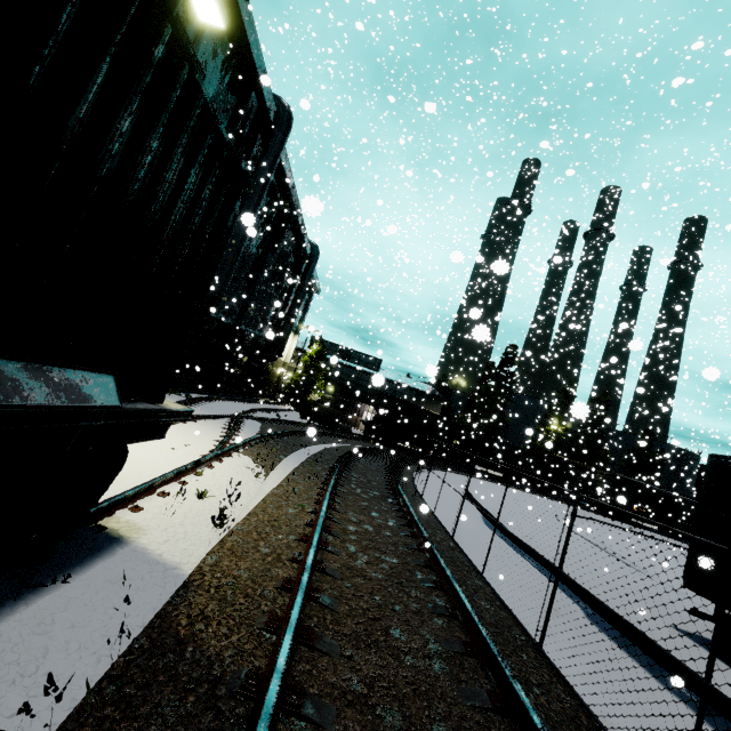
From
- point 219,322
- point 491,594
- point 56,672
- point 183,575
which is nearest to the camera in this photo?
point 56,672

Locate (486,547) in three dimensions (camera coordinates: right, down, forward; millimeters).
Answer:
(3096, 4681, 9391)

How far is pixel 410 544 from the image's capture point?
6922mm

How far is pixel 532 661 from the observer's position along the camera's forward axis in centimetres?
435

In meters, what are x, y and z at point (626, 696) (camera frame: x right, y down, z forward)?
(3.18, 4.03, 4.45)

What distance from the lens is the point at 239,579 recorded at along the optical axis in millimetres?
3900

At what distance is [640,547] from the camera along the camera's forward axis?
76.9 ft

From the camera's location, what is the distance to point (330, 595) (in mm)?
4137

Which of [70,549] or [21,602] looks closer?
[21,602]

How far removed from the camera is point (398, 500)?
1058 cm

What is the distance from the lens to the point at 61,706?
2.07 meters

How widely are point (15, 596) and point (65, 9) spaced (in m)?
3.55

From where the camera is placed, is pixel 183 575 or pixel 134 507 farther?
pixel 134 507

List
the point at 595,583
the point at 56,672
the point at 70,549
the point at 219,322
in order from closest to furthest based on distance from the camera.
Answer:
1. the point at 56,672
2. the point at 70,549
3. the point at 595,583
4. the point at 219,322

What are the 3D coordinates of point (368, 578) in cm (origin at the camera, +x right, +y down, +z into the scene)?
(4, 287, 492)

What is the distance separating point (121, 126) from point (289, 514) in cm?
580

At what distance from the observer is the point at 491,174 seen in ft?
24.2

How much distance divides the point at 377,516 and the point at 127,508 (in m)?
5.16

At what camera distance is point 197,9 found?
28.0 ft

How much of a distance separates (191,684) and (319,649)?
3.58 feet

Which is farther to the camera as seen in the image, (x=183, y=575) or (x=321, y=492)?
(x=321, y=492)

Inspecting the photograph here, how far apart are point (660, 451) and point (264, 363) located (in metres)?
59.4

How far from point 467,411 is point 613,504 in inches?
773
